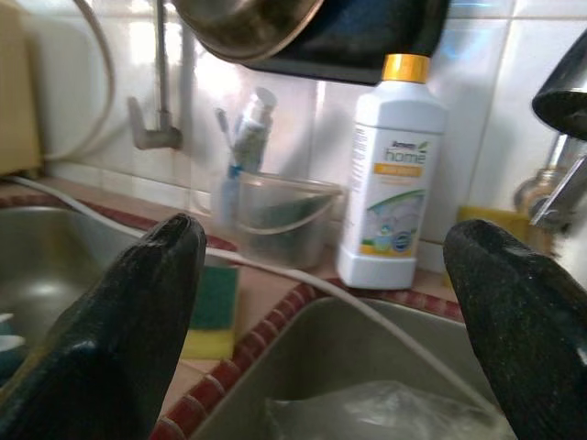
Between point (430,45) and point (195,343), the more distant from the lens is point (430,45).
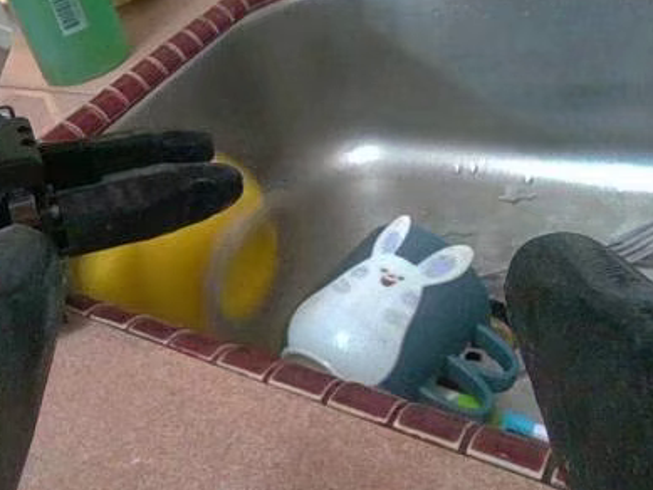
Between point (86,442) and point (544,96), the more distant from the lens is point (544,96).
